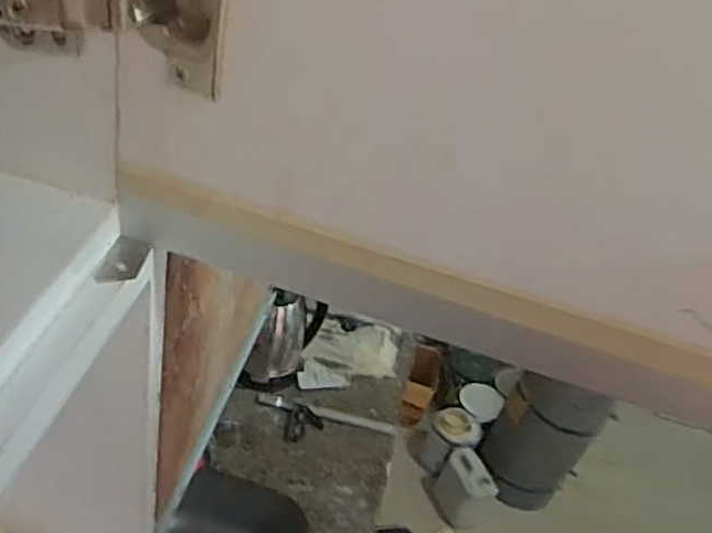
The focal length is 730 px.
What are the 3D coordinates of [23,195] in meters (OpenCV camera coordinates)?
(-0.160, -0.034, 0.338)

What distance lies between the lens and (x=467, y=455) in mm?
2644

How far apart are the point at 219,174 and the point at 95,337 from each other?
9.1cm

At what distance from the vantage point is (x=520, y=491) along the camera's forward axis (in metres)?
2.715

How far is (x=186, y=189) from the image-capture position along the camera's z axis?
336mm

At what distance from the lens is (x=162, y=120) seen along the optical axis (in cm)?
31.9

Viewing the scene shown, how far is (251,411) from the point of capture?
1551 millimetres

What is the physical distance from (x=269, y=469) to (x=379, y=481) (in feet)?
0.817

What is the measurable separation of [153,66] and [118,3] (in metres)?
0.031

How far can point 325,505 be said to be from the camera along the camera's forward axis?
1.387 meters

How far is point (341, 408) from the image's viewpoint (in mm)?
1629

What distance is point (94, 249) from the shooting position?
1.080 ft

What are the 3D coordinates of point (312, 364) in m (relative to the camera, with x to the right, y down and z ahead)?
(-0.104, 0.234, 1.701)

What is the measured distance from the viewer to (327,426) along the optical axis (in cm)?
157.9

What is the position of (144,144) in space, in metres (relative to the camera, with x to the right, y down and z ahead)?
(-0.096, -0.055, 0.326)

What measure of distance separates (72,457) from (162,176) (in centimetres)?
28.1
